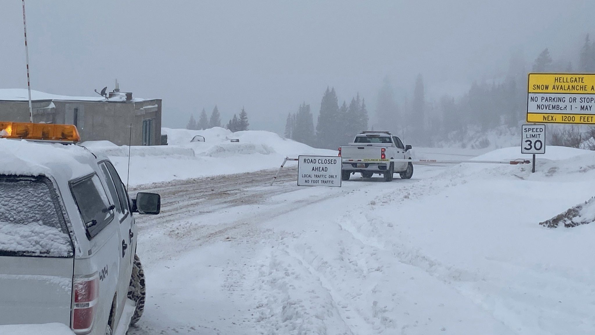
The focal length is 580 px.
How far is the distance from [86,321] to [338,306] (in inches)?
153

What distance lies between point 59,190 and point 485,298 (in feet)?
15.6

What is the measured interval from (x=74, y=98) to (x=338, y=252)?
129ft

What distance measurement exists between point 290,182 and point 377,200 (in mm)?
7170

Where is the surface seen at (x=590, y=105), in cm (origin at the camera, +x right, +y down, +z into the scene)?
(850, -179, 1670)

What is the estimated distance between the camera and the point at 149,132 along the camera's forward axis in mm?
43219

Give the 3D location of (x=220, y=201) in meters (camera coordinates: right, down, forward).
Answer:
(-2.00, 0.90, 15.00)

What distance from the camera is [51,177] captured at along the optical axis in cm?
280

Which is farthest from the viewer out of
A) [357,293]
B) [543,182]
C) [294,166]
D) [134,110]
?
[134,110]

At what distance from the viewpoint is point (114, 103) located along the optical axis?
3838 centimetres

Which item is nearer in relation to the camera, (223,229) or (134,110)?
(223,229)

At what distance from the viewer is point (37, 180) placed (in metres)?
2.82

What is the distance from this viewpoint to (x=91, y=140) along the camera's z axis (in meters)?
38.5

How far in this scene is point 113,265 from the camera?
350cm

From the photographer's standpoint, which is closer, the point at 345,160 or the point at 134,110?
the point at 345,160

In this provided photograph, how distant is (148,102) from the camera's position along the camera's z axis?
42.2 meters

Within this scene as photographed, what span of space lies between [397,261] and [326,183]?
9813 mm

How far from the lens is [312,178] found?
696 inches

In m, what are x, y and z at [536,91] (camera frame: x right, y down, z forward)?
(7.23, -2.30, 17.44)

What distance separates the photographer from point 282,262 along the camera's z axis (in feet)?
26.7

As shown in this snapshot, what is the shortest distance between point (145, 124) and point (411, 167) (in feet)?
78.4

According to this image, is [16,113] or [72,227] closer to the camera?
[72,227]

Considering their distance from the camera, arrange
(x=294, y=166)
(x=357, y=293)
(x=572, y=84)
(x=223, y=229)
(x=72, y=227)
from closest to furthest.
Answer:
1. (x=72, y=227)
2. (x=357, y=293)
3. (x=223, y=229)
4. (x=572, y=84)
5. (x=294, y=166)
